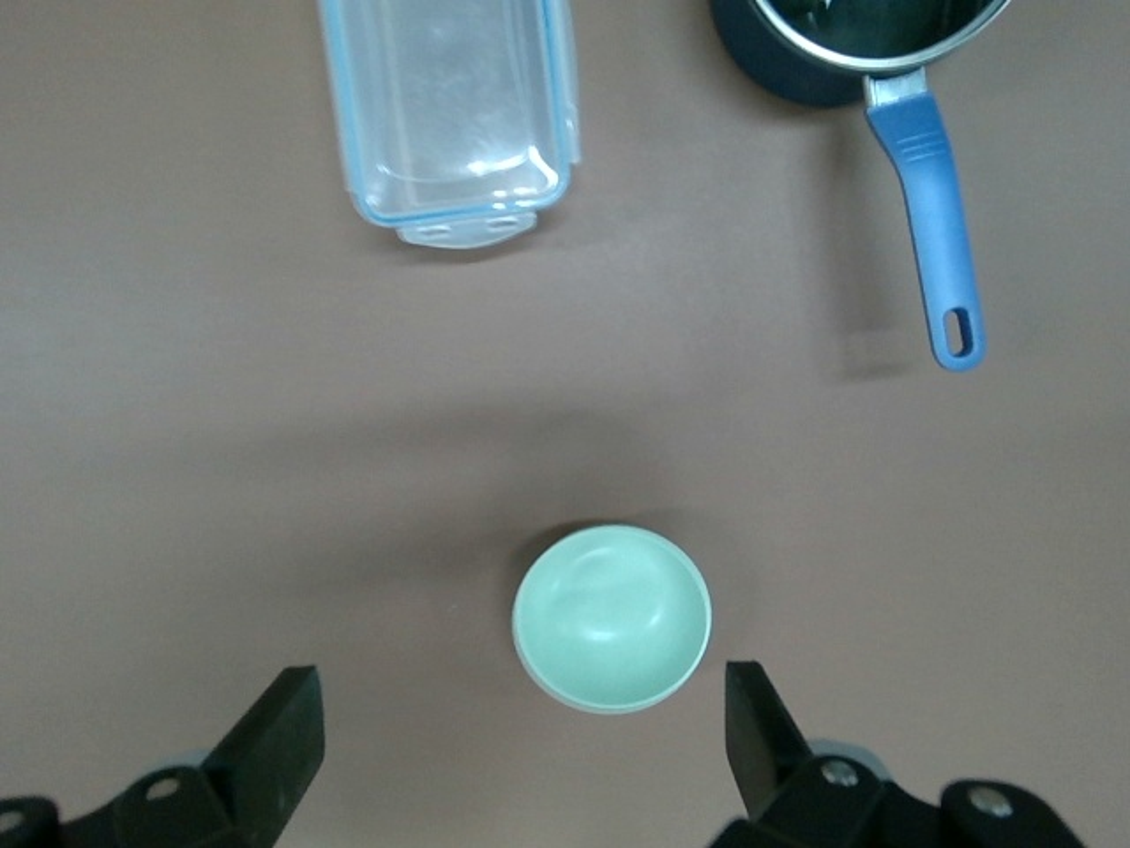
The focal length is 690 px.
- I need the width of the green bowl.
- That'd be about 144 mm.
